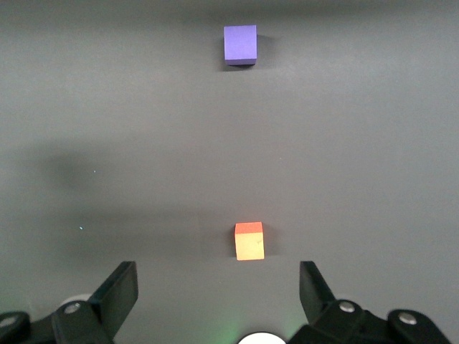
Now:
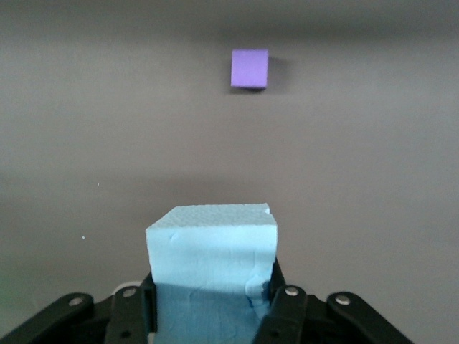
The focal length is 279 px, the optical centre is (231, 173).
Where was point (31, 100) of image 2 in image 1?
[20, 91]
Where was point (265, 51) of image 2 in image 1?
[254, 27]
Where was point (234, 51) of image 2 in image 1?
[225, 28]
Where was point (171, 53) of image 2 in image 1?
[162, 36]
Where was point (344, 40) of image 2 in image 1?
[322, 16]
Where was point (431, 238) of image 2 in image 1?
[413, 190]
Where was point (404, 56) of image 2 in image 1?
[374, 27]
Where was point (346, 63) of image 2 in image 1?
[325, 36]
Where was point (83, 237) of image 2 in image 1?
[81, 228]
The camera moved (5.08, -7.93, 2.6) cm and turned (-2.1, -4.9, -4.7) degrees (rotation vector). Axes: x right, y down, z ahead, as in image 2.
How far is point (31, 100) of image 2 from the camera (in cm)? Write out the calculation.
Match in image 1: (20, 91)
Lens distortion: small
With the camera's turn undone = (20, 91) rotated by (2.1, 4.9, 4.7) degrees = (60, 69)
Shift in y = 69 - 100 = -31 px
Pixels from centre = 69 - 173 = -104 px
Depth = (focal length * move down - pixels from centre * move ahead) / shift = (279 * (-7.93) - (-104) * 2.6) / (-31) = (-2212.47 - (-270.4)) / (-31) = -1942.07 / (-31) = 62.6 cm
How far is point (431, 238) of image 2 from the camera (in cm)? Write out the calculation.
Match in image 1: (413, 190)
Lens distortion: small
With the camera's turn undone = (413, 190) rotated by (2.1, 4.9, 4.7) degrees = (447, 197)
Shift in y = 197 - 238 = -41 px
Pixels from centre = 197 - 173 = 24 px
Depth = (focal length * move down - pixels from centre * move ahead) / shift = (279 * (-7.93) - 24 * 2.6) / (-41) = (-2212.47 - 62.4) / (-41) = -2274.87 / (-41) = 55.5 cm
